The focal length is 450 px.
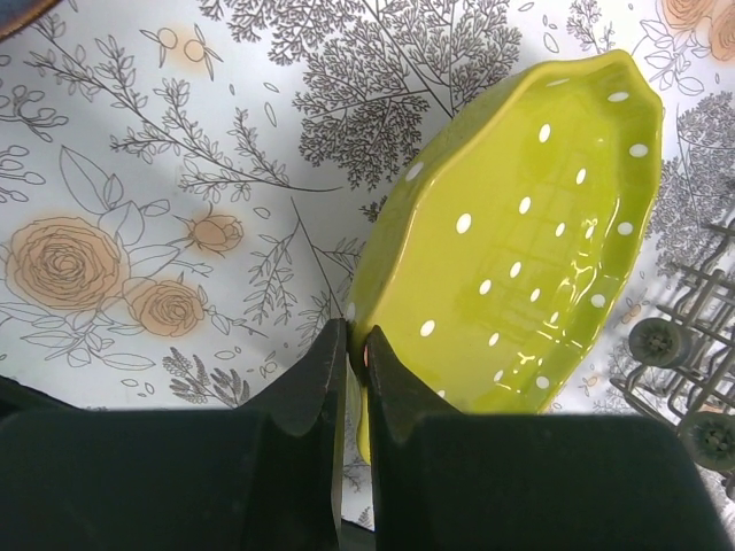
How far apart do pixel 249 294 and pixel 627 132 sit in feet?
0.589

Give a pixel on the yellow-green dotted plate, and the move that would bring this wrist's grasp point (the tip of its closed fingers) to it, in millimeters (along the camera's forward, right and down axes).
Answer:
[517, 264], offset (55, 73, -25)

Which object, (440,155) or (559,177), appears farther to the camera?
(559,177)

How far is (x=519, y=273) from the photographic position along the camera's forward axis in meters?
0.208

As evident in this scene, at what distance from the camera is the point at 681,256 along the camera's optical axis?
292 mm

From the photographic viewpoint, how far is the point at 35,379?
0.185 m

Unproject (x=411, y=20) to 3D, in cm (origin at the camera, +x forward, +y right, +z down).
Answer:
(17.4, 2.1, -10.1)

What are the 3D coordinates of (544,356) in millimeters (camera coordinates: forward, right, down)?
(237, 99, 41)

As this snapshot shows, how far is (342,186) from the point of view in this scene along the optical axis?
19.4 centimetres

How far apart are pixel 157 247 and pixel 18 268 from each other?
49 mm

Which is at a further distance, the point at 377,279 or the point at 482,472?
the point at 377,279

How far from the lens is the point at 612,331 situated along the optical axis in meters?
0.301

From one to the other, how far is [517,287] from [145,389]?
17.8cm

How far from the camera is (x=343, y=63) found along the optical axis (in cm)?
17.3

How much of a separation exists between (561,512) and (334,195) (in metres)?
0.175

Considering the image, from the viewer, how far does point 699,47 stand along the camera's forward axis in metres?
0.226

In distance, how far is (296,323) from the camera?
0.706 feet

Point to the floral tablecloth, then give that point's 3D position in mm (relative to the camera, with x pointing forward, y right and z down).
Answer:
(172, 172), at (169, -70, -40)

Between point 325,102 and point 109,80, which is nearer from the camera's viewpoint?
point 109,80
